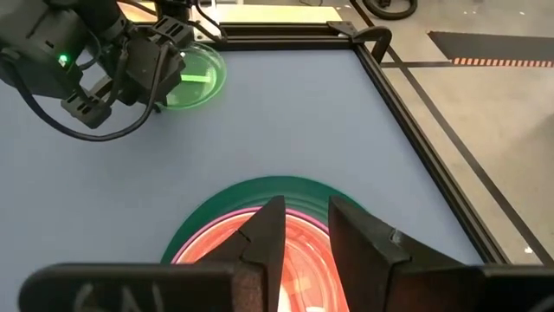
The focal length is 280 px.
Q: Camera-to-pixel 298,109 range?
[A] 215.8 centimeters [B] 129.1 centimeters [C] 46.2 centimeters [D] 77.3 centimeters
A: C
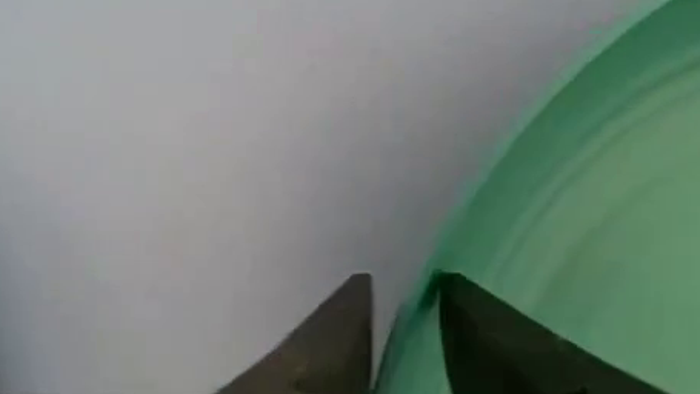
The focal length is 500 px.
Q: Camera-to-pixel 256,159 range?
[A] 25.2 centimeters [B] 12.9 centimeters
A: B
